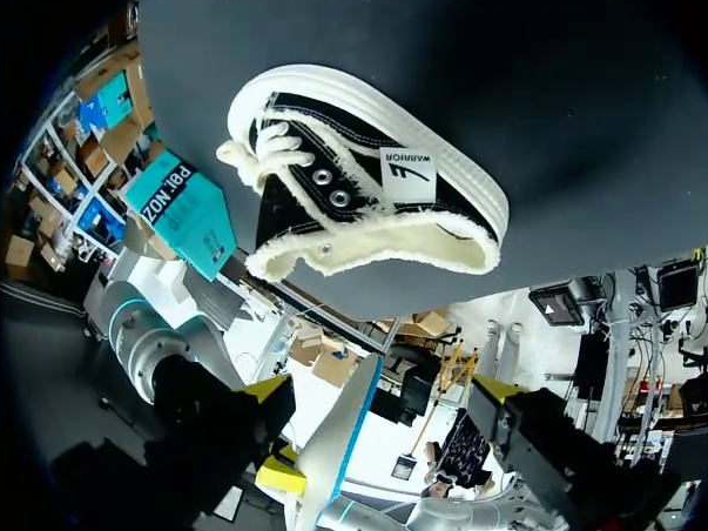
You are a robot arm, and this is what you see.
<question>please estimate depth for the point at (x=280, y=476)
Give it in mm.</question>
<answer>The depth is 128 mm.</answer>
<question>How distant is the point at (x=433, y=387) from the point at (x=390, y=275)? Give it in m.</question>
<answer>Somewhere around 2.656 m.</answer>
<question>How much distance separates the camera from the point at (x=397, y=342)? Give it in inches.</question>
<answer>Roughly 94.2 in from the viewpoint.</answer>
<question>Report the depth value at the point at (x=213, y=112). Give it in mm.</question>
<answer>Around 242 mm.</answer>
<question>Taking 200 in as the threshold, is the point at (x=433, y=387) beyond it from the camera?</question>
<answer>No</answer>
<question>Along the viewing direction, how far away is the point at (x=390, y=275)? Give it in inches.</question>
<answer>Around 14.9 in.</answer>
